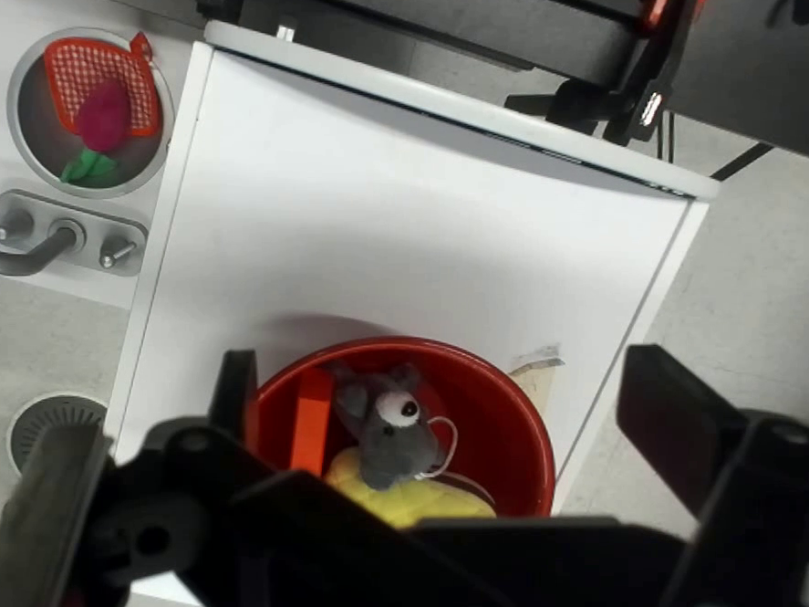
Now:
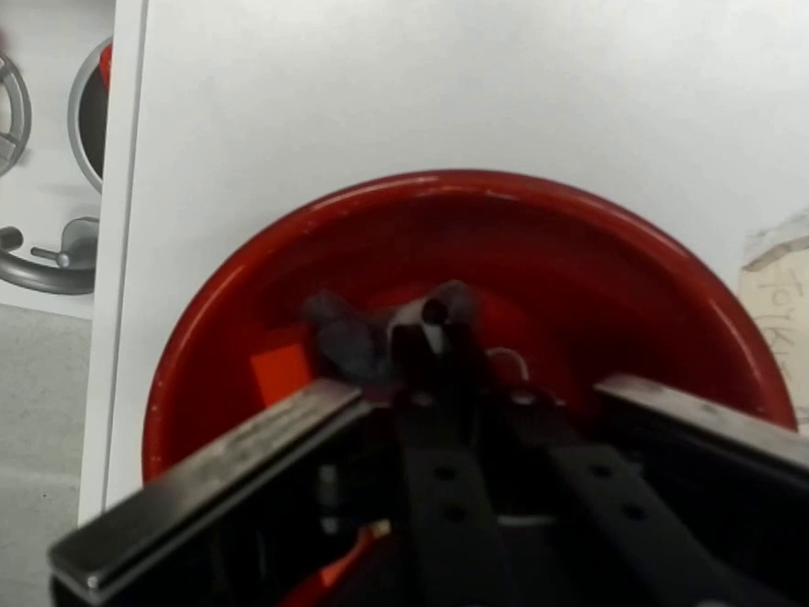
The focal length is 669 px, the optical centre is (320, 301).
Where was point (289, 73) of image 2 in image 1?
[269, 234]
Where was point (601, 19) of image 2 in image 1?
[453, 233]
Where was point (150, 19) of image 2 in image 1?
[182, 188]
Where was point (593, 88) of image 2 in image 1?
[443, 269]
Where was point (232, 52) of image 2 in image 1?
[234, 216]
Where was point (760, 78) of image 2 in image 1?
[529, 278]
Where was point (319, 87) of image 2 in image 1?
[286, 244]
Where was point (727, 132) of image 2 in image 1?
[510, 303]
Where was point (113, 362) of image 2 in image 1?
[127, 392]
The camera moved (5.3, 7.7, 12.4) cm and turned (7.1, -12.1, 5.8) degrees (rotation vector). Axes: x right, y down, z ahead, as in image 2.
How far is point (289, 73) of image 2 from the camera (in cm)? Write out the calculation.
Same point in image 1: (269, 234)
Lens distortion: small
Without the rotation = (269, 234) rotated by (-7.1, 12.1, -5.8) degrees = (408, 315)
Disparity in y = 315 - 73 = 242 px
Pixels from centre = 315 - 301 = 14 px
Depth = (focal length * move down - pixels from centre * move ahead) / disparity = (669 * 7.7 - 14 * 12.4) / 242 = (5151.3 - 173.6) / 242 = 4977.7 / 242 = 20.6 cm
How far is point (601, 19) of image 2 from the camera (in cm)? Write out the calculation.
Same point in image 1: (453, 233)
Lens distortion: small
Without the rotation = (453, 233) rotated by (-7.1, 12.1, -5.8) degrees = (603, 293)
Disparity in y = 293 - 19 = 274 px
Pixels from centre = 293 - 301 = -8 px
Depth = (focal length * move down - pixels from centre * move ahead) / disparity = (669 * 7.7 - (-8) * 12.4) / 274 = (5151.3 - (-99.2)) / 274 = 5250.5 / 274 = 19.2 cm
